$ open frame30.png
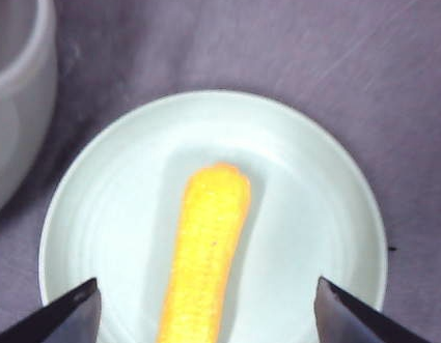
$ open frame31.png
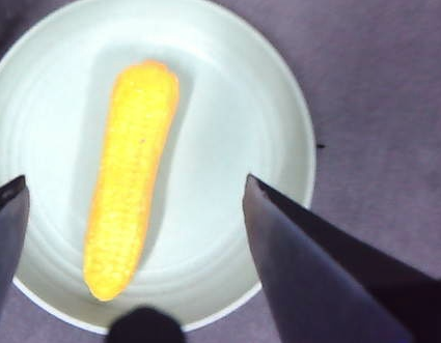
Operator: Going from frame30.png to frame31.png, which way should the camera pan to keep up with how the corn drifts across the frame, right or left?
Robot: left
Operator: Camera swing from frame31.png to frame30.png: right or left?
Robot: left
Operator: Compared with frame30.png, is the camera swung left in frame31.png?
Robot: no
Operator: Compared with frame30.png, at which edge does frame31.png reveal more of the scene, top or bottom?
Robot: bottom
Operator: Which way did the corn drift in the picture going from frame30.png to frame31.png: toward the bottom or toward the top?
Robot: toward the top
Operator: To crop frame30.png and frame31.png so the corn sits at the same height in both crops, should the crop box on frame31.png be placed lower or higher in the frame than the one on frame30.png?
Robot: higher
